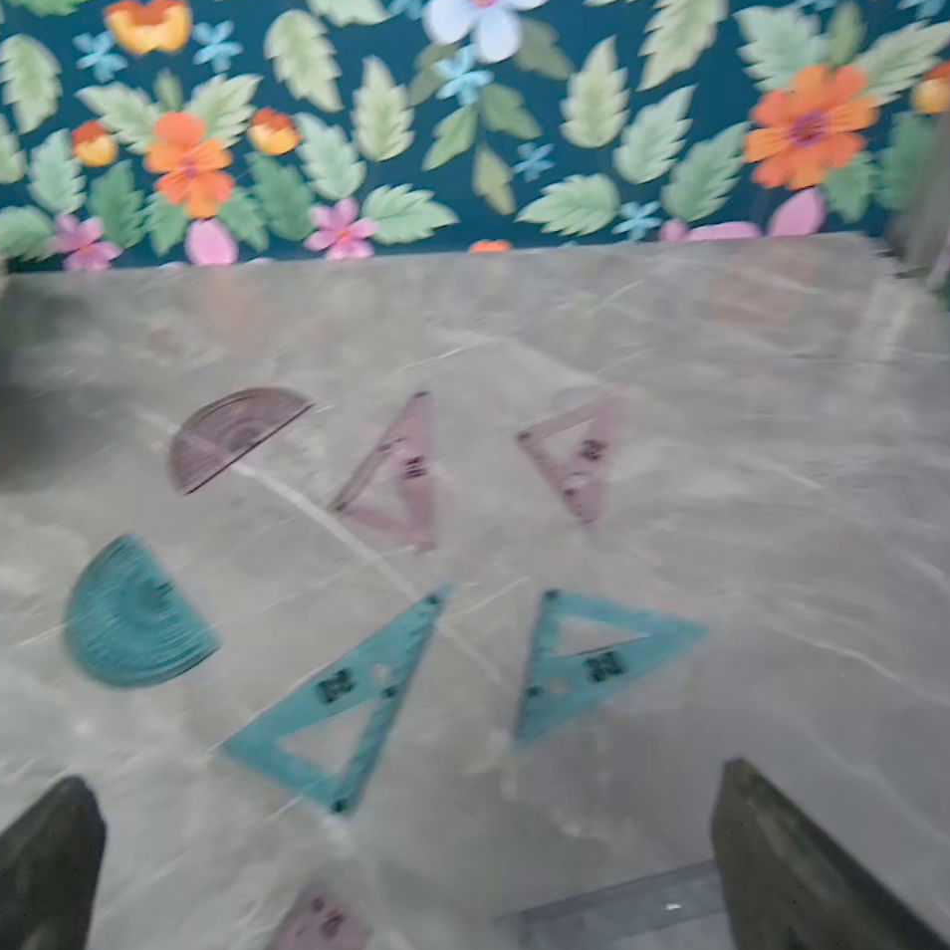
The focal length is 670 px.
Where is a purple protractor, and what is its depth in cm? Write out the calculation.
Location: (242, 418)
Edges: (170, 470), (282, 389)
Size in the image = sqrt((282 - 170)^2 + (470 - 389)^2) = 138 px
Real size ≈ 8.9 cm
Depth = focal length * real size / size in the image = 670 * 8.9 / 138 = 43.2 cm
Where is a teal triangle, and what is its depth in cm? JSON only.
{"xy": [368, 680], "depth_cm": 31.2}
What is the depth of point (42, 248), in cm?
62.4
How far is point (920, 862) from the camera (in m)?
0.242
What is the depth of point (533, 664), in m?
0.309
